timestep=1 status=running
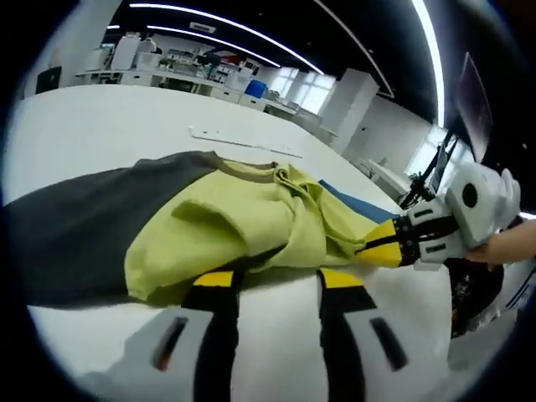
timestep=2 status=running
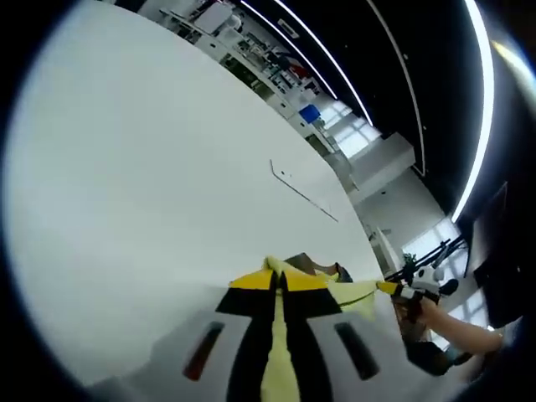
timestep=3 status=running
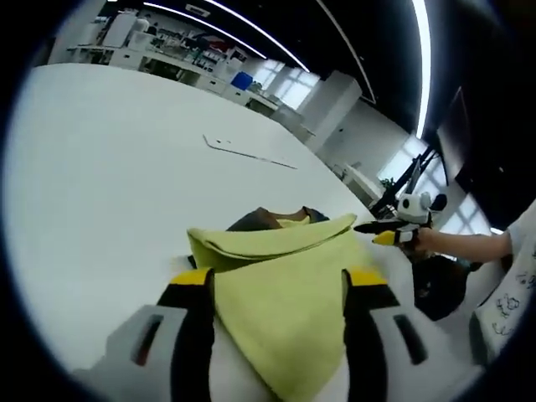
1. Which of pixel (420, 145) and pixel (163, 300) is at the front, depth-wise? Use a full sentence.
Checking pixel (420, 145) against pixel (163, 300), the one with less depth is pixel (163, 300).
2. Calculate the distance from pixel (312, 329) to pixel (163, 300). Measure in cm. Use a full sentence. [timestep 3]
Going straight from pixel (312, 329) to pixel (163, 300) covers 15.4 centimetres.
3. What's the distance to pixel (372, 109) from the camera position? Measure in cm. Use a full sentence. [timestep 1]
From the lens, pixel (372, 109) is about 428.7 centimetres away.
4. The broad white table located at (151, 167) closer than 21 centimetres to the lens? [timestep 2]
Yes
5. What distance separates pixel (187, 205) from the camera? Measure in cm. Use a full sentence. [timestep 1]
Pixel (187, 205) appears at a camera distance of 10.2 centimetres.
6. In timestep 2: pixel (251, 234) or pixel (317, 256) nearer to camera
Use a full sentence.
Checking pixel (251, 234) against pixel (317, 256), the one with less depth is pixel (251, 234).
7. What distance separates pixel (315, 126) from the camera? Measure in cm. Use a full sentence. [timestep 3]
The distance between the lens and pixel (315, 126) is 418.7 centimetres.
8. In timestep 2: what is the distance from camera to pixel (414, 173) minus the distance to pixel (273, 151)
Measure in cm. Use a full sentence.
The depth of pixel (414, 173) exceeds that of pixel (273, 151) by 367.4 centimetres.
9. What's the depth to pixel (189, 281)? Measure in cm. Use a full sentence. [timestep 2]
The distance from the camera to pixel (189, 281) is 12.6 centimetres.
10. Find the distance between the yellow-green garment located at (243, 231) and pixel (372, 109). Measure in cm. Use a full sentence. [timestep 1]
The yellow-green garment located at (243, 231) and pixel (372, 109) are 574.3 centimetres apart.
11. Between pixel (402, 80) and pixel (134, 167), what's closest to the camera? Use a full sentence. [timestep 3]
Of pixel (402, 80) and pixel (134, 167), the one in front from the camera's view is pixel (134, 167).
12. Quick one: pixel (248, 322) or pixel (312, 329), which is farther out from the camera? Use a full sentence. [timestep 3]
Of the two, pixel (312, 329) and pixel (248, 322), the farther is pixel (312, 329).
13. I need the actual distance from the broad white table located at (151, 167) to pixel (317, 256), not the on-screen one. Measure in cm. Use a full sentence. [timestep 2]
In the real scene, the broad white table located at (151, 167) and pixel (317, 256) are separated by 31.5 centimetres, point to point.
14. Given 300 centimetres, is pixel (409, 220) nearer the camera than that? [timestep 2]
No
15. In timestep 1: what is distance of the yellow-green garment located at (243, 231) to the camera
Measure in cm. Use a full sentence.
The yellow-green garment located at (243, 231) is at a depth of 10.0 centimetres.
